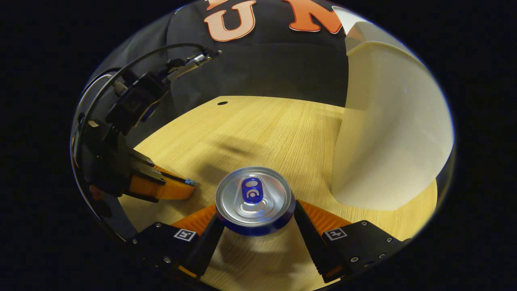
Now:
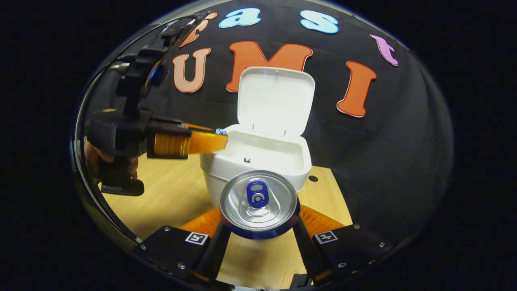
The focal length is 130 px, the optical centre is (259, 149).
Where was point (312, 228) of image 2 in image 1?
on the gripper
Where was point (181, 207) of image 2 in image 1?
hidden
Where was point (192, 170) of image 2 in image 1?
[255, 126]
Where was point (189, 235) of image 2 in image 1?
on the gripper
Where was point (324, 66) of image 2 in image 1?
out of view
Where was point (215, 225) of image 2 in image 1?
on the gripper
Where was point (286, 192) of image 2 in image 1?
moved
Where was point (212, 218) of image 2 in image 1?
on the gripper
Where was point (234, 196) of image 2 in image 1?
moved
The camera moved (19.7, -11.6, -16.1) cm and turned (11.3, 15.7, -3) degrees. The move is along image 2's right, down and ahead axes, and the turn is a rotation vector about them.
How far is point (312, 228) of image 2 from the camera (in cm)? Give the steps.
In image 1: it moves with the camera, so can't triangulate
Depth ≈ 8.1 cm
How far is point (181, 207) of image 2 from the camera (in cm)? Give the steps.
In image 1: hidden, so can't triangulate
Depth ≈ 34.5 cm
